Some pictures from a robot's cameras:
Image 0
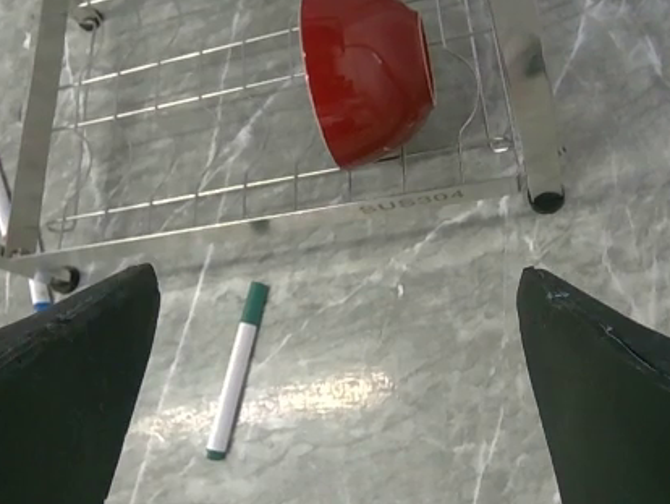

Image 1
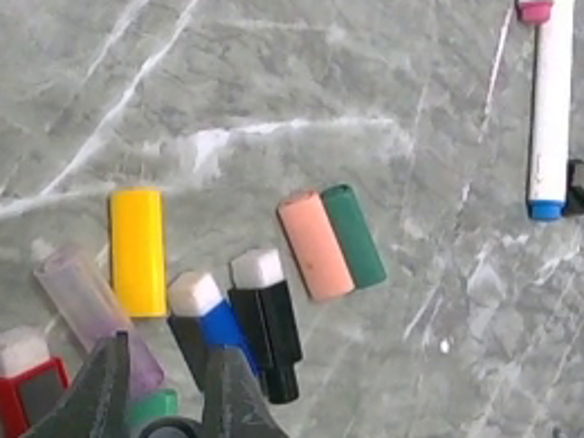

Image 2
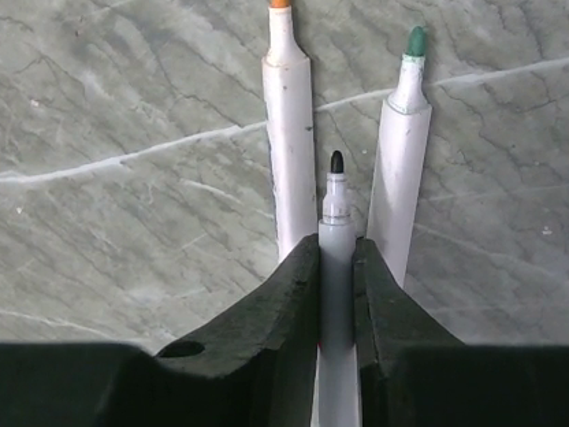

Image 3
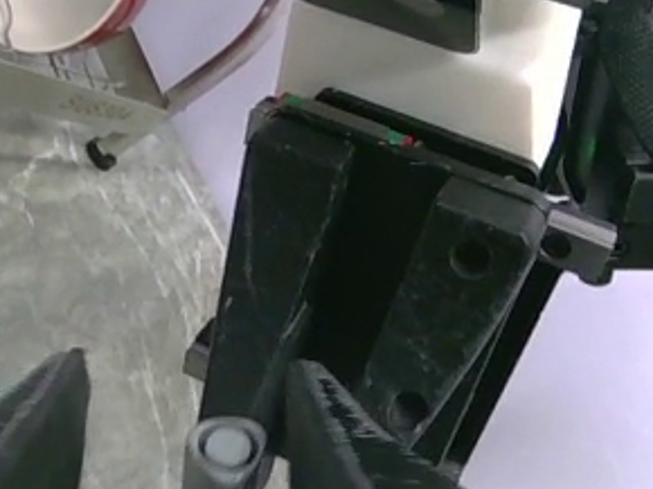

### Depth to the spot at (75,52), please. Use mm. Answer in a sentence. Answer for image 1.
From where the picture was taken, the spot at (75,52) is about 206 mm away.

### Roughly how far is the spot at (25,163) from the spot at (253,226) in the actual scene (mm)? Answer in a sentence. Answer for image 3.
In the real scene, the spot at (25,163) and the spot at (253,226) are separated by 358 mm, point to point.

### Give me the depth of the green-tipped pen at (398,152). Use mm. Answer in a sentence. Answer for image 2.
Seen from the camera, the green-tipped pen at (398,152) lies at a depth of 138 mm.

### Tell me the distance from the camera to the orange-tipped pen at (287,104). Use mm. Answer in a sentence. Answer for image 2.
The orange-tipped pen at (287,104) lies at roughly 137 mm from the camera.

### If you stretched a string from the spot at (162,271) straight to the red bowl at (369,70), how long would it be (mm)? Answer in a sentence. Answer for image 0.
The straight-line distance between the spot at (162,271) and the red bowl at (369,70) is 251 mm.

